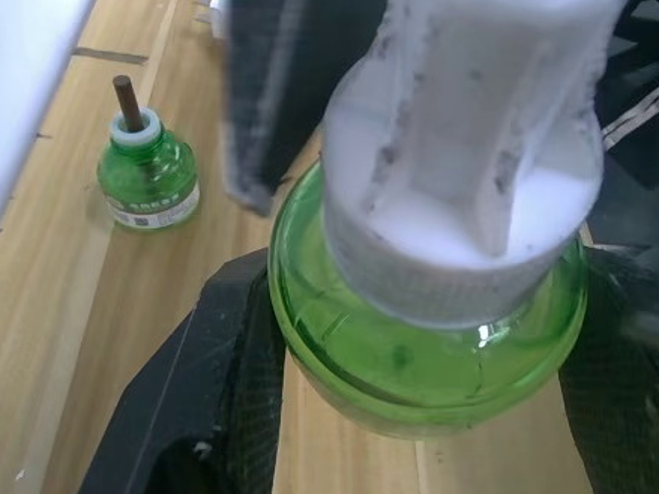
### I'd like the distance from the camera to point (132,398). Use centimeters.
6.6 centimeters.

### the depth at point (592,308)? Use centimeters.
7.5 centimeters.

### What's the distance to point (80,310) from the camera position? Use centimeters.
27.7 centimeters.

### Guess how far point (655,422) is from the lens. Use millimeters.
62 millimeters.

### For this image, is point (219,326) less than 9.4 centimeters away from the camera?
Yes.

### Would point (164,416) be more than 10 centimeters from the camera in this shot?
No.

